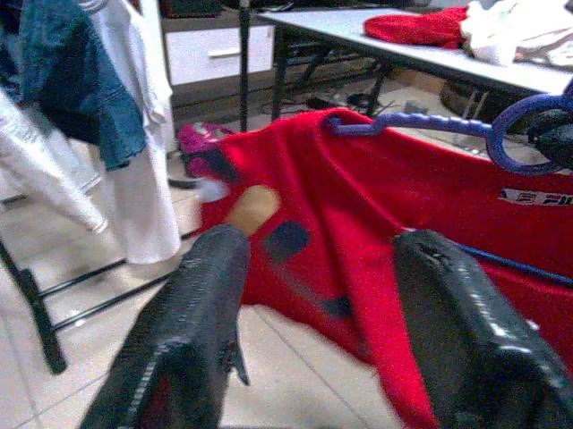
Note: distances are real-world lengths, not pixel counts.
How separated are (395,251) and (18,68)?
0.804 meters

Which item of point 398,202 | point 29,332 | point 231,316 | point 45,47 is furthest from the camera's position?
point 29,332

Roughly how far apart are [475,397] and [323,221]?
152mm

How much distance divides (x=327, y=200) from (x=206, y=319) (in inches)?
6.05

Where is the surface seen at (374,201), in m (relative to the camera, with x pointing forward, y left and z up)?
(0.206, -0.050, 0.007)

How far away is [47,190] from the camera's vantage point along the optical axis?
2.169 feet

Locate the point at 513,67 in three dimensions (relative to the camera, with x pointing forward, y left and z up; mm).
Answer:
(752, -474, 308)

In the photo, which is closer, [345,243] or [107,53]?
[345,243]

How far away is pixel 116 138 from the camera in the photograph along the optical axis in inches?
27.28

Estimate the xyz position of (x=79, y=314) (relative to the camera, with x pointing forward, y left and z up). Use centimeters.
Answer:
(100.2, 57.1, -27.5)

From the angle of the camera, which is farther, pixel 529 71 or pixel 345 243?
pixel 529 71

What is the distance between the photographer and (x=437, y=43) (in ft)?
2.774

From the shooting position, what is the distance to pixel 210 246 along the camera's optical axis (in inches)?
3.26

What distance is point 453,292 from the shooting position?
69 millimetres

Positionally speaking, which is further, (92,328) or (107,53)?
(92,328)

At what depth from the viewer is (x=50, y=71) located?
636 millimetres

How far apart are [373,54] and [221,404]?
0.896 meters

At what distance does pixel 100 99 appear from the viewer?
685 mm

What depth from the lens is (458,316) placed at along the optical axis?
66mm

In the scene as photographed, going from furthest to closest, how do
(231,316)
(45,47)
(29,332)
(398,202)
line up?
1. (29,332)
2. (45,47)
3. (398,202)
4. (231,316)

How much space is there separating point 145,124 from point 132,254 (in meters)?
0.466

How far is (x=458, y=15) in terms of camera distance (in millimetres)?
857

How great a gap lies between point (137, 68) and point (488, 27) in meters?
0.769
